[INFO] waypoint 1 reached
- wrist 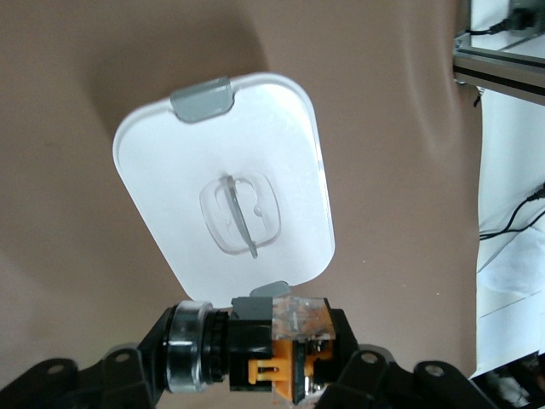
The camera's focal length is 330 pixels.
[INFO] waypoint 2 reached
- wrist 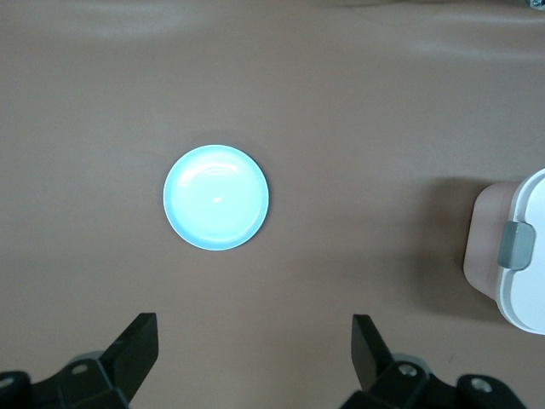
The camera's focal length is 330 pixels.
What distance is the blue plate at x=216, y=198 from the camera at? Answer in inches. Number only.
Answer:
23.3
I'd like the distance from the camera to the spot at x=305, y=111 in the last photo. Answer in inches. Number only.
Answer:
23.2
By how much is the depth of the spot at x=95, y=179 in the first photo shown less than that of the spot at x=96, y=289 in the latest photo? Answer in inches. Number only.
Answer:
3.3
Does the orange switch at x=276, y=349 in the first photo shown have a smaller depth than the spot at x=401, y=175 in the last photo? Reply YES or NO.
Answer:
YES
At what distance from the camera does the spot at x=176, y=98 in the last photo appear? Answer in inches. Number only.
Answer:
23.1
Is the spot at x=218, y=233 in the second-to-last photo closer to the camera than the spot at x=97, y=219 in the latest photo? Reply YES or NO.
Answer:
YES
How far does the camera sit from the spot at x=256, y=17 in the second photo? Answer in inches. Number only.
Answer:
22.7
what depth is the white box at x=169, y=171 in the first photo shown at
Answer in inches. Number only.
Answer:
15.2
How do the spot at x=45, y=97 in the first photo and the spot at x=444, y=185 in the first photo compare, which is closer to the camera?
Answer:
spot at x=45, y=97 in the first photo
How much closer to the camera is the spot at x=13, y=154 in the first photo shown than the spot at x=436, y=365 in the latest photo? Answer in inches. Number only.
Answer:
5.5
